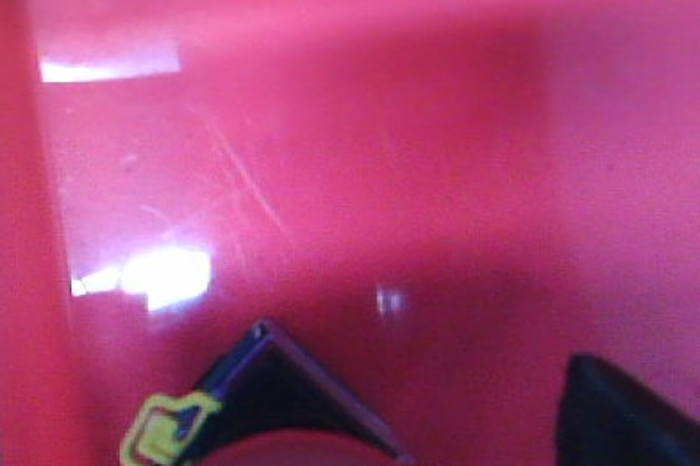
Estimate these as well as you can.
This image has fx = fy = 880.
what's the in-plane offset to the red tray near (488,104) from the tool tip's line -> Move the gripper 3.8 cm right and 2.6 cm up.
Tell me the along-axis distance from the gripper's tips to the red tray. -> 7.0 cm forward.
